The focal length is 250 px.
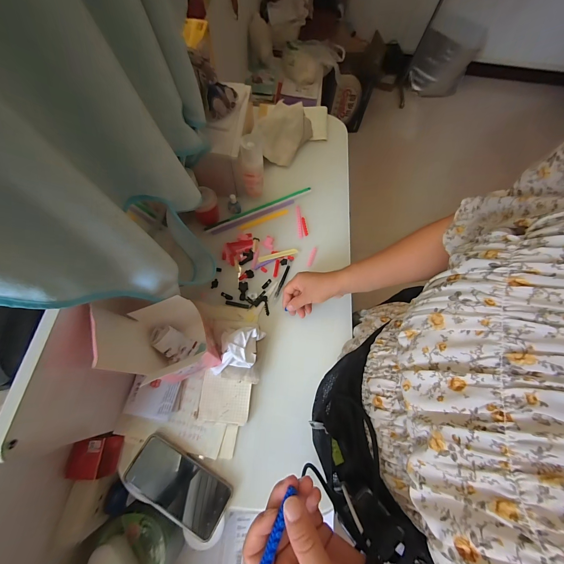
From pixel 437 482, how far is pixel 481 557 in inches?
1.39

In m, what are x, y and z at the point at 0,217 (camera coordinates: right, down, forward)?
(-0.199, -0.046, 0.178)

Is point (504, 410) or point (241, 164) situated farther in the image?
point (241, 164)

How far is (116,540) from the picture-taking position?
43.2 centimetres

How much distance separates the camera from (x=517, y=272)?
165 millimetres

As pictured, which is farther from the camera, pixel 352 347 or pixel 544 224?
pixel 352 347

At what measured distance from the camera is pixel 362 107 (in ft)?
5.90

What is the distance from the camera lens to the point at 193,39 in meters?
0.53

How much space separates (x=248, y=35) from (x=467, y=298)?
5.636 ft

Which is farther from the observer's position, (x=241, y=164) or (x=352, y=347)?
(x=241, y=164)

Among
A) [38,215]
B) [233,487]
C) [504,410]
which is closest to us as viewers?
[504,410]

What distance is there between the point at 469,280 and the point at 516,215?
4.21 inches

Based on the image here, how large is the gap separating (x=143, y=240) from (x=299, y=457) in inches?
16.92

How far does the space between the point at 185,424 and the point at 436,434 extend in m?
0.41

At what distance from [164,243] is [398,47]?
266.6 centimetres

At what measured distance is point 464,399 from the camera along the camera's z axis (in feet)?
0.54

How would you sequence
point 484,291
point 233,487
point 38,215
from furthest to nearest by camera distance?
point 233,487 > point 38,215 > point 484,291

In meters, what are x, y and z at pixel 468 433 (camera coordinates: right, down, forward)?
(0.117, 0.095, 0.158)

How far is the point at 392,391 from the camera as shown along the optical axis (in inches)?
10.42

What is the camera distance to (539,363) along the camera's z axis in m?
0.14

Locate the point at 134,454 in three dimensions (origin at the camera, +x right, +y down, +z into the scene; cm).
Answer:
(-24.3, 28.4, 41.4)

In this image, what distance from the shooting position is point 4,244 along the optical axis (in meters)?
0.18

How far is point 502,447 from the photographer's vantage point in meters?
0.15
